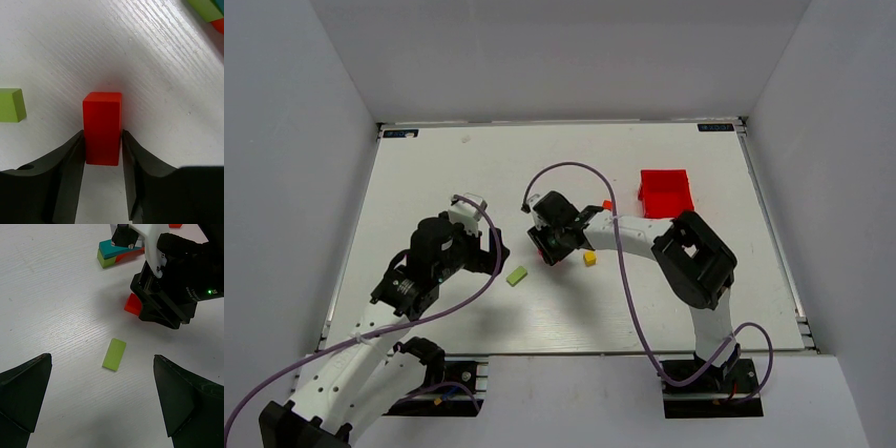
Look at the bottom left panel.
The approach-axis offset between the TCP and the red block seen at <133, 304> is 0.160 m.
Measured sideways from the fingers, the position of the red block seen at <133, 304> is 0.048 m right.
